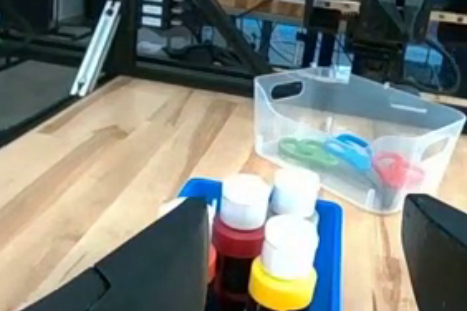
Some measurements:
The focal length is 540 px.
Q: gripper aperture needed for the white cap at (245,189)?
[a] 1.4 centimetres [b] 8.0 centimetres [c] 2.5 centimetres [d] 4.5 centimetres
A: [c] 2.5 centimetres
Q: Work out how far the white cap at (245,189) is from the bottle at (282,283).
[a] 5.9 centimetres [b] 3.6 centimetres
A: [a] 5.9 centimetres
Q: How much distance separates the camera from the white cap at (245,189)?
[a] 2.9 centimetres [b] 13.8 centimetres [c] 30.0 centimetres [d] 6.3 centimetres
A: [c] 30.0 centimetres
